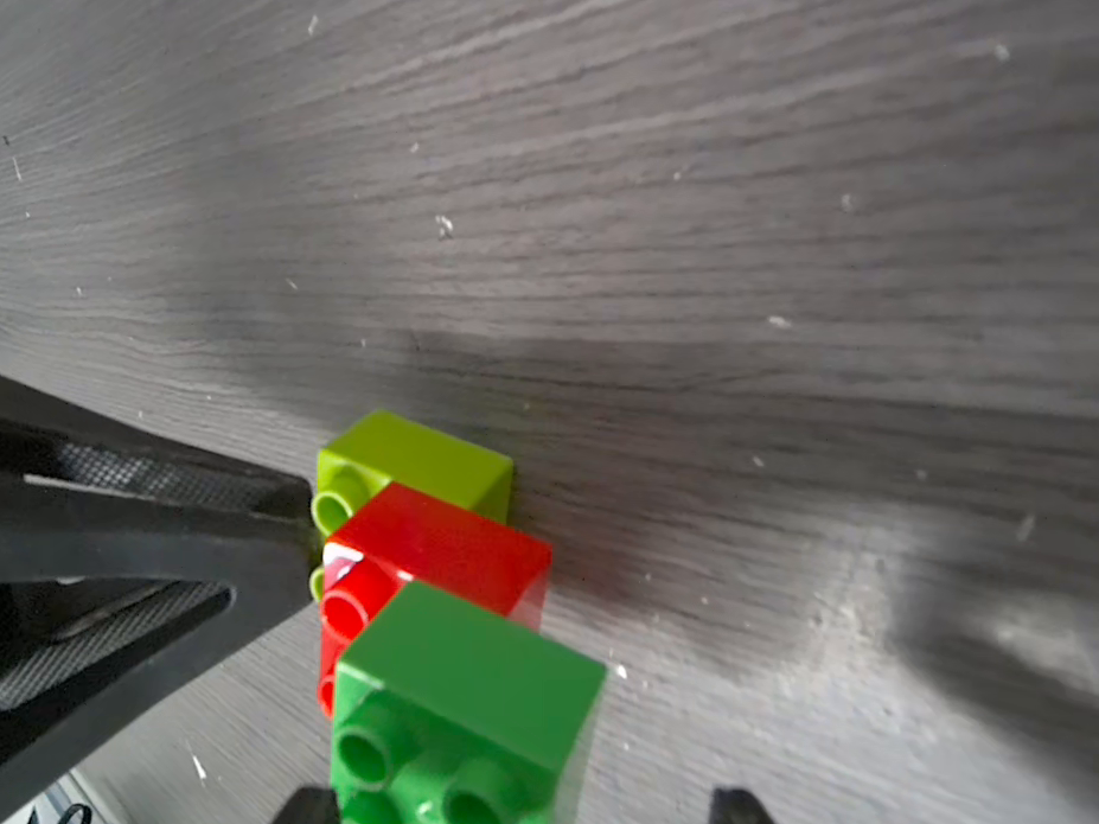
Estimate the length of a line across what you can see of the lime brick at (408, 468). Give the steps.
True size: about 3.6 cm
Endpoints: (316, 476), (510, 461)
Apparent size = sqrt((510 - 316)^2 + (476 - 461)^2) = 195 px
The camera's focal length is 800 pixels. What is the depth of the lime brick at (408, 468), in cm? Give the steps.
Depth = focal length * true size / apparent size = 800 * 3.6 / 195 = 14.8 cm
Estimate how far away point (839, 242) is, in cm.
10.0
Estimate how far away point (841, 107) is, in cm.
9.7
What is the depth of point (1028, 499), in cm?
9.2
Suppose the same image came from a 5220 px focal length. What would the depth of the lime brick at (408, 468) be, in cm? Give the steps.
Depth = focal length * true size / apparent size = 5220 * 3.6 / 195 = 96.4 cm
